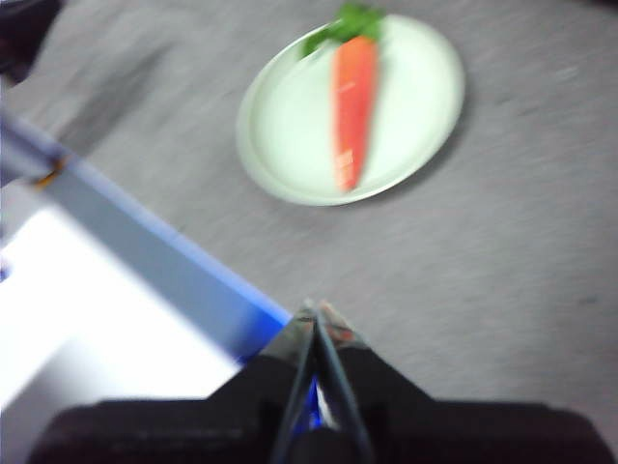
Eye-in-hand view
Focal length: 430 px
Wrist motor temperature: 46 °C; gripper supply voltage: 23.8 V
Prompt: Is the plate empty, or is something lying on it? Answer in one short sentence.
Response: The plate has something lying on it.

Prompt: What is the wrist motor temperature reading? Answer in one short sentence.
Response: The wrist motor temperature is 46 °C.

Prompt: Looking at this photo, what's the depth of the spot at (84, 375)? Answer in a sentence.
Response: The spot at (84, 375) sits about 39.0cm away.

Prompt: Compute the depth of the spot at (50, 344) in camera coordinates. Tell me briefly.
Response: Somewhere near 41.2cm.

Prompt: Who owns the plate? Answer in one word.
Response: Unknown

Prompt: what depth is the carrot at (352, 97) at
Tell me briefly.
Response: 38.5cm, roughly.

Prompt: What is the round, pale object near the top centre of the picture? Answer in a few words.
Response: A pale green plate.

